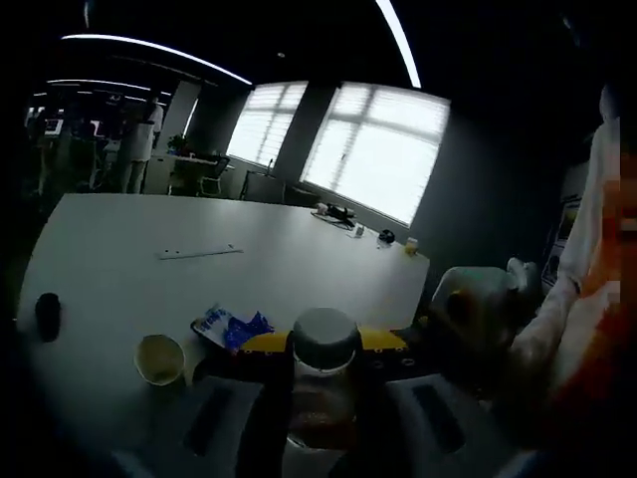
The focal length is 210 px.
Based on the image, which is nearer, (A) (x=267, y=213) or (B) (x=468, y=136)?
(A) (x=267, y=213)

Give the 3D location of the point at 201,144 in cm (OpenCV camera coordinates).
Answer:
(-340.9, -256.4, 472.3)

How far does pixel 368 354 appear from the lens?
7.8cm

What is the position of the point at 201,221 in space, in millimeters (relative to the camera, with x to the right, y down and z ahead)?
(-496, -62, 747)

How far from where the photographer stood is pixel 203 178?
2823 millimetres

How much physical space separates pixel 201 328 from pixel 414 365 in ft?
1.084

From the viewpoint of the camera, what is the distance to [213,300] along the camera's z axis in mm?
395

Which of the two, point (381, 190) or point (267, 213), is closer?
point (267, 213)

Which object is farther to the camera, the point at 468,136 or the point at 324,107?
the point at 324,107

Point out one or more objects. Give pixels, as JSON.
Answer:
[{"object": "long white table", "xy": [119, 249]}]

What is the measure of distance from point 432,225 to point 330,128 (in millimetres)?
2018

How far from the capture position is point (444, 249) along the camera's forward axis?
2106 millimetres

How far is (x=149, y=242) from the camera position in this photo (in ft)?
1.497

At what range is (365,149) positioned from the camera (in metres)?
2.635

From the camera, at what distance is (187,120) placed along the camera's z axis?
407.5 cm

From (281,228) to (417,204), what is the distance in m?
1.890

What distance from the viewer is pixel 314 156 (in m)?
3.073

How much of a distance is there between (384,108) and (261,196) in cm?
209.1
